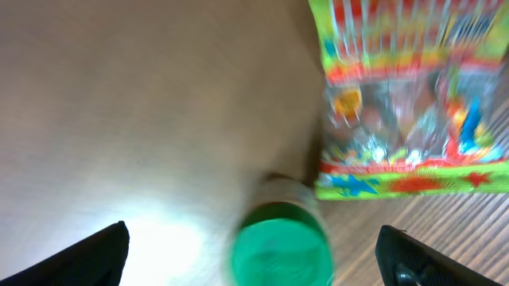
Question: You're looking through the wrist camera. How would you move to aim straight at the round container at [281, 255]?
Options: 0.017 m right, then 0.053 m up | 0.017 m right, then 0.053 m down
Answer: 0.017 m right, then 0.053 m down

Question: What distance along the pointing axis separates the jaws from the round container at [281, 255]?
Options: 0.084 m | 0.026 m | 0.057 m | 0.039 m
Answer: 0.039 m

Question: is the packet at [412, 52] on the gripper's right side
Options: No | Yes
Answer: Yes

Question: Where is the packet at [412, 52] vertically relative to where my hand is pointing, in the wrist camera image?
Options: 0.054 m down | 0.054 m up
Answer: 0.054 m up

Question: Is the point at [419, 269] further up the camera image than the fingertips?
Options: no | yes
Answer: no

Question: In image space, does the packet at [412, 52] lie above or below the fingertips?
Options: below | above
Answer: above

